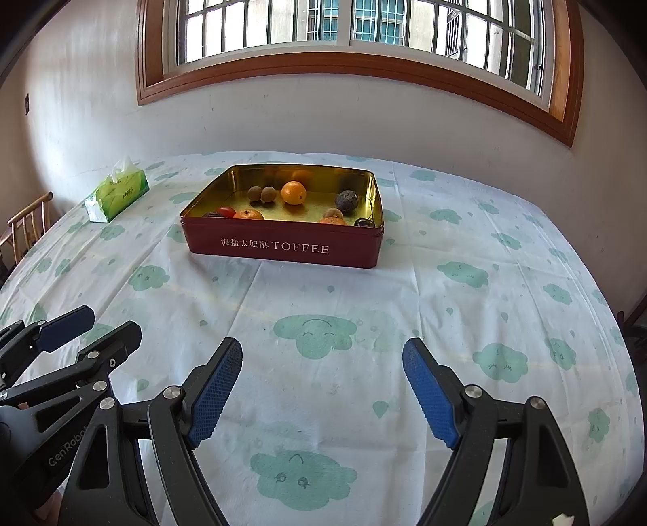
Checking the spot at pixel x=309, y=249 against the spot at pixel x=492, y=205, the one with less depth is the spot at pixel x=309, y=249.
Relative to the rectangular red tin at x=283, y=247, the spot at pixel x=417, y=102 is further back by 0.256 m.
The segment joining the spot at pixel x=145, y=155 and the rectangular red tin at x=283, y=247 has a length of 0.980 m.
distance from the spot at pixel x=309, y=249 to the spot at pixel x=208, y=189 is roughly 0.184 m
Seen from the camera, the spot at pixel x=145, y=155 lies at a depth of 0.757 m.
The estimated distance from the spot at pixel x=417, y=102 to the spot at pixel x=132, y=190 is 0.723 m.
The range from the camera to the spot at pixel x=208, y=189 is 0.313 m.
